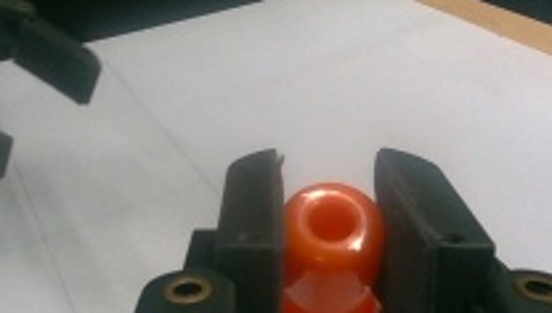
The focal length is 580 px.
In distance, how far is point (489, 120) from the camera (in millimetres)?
373

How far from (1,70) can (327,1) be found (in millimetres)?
304

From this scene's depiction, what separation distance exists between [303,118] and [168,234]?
5.28 inches

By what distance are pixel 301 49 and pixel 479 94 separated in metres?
0.152

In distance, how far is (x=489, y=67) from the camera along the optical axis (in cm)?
43.9

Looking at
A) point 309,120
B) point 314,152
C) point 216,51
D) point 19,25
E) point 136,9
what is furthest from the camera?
point 136,9

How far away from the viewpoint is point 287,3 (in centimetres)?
57.0

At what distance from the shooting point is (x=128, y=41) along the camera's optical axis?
1.672ft

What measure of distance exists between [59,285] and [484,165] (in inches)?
9.34

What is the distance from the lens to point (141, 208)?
315 millimetres

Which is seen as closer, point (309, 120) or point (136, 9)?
point (309, 120)

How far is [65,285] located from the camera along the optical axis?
0.884 ft

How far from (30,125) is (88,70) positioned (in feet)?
0.524

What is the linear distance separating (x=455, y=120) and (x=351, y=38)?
0.498 ft

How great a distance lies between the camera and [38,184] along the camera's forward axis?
0.338 metres

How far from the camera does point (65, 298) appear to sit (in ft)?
0.860

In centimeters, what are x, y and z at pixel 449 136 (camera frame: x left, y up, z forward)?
(-10.8, 1.2, 36.0)

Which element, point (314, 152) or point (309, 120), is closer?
point (314, 152)

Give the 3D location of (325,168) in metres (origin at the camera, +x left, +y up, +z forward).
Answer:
(-0.029, -0.007, 0.339)

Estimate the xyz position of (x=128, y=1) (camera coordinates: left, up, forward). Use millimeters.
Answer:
(171, 180, 673)

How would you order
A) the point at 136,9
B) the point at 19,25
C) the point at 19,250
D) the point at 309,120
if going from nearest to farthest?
the point at 19,25 < the point at 19,250 < the point at 309,120 < the point at 136,9

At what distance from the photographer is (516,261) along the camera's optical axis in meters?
0.267
